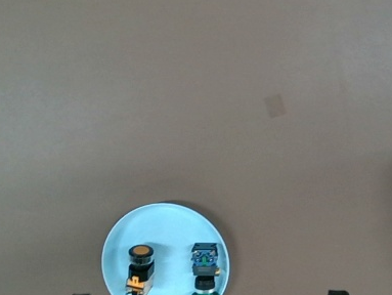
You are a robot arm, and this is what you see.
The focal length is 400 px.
proximity winner point (20, 266) vs point (385, 62):
Point (385, 62)
the orange switch @ (141, 268) depth estimate:
561 mm
point (324, 223) range from camera:
549 mm
point (344, 0) camera distance:
513 mm
point (237, 253) camera distance:
574 mm
depth to point (237, 71):
545 mm
